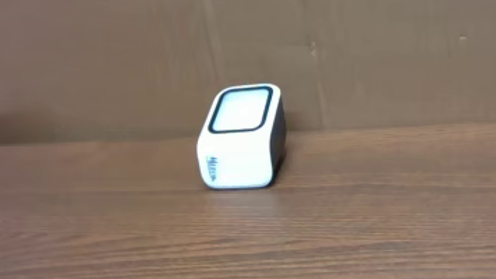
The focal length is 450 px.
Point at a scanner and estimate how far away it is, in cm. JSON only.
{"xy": [241, 137], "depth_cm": 52.3}
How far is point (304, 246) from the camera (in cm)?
42.2
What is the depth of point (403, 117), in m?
0.631
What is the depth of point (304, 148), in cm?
62.0
